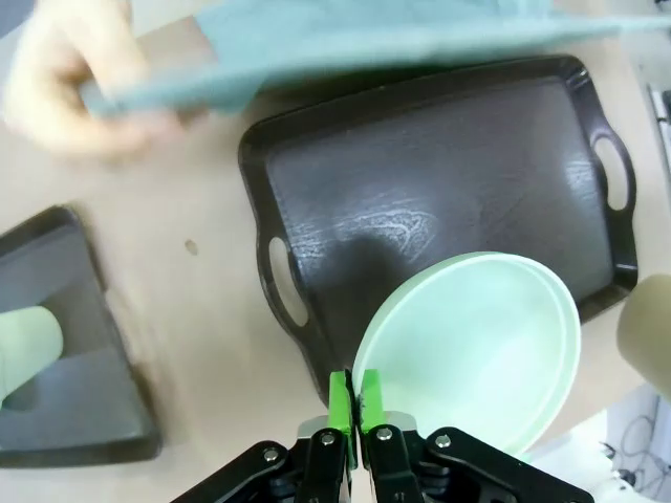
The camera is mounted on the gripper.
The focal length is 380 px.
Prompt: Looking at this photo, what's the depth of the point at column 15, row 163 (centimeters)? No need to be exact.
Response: Estimated at 29 cm.

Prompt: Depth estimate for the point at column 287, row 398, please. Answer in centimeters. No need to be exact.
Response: 37 cm or so.

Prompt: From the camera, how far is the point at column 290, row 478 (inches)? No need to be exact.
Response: About 4 in.

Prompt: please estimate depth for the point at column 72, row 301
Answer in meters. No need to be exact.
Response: Its depth is about 0.32 m.

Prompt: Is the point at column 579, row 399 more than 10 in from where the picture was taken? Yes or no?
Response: yes

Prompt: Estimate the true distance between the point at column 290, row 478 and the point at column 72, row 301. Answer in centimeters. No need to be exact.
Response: It comes to 34 cm.

